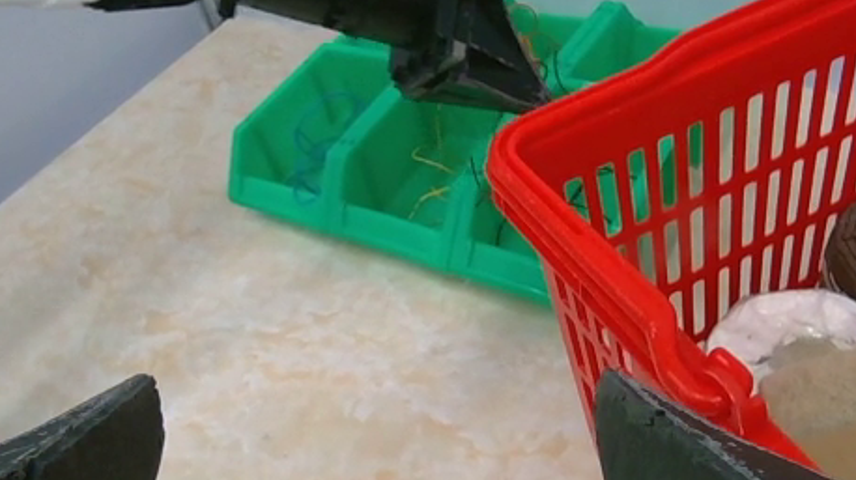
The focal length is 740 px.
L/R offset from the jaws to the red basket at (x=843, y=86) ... 21.7 cm to the right
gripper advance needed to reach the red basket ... 21.4 cm
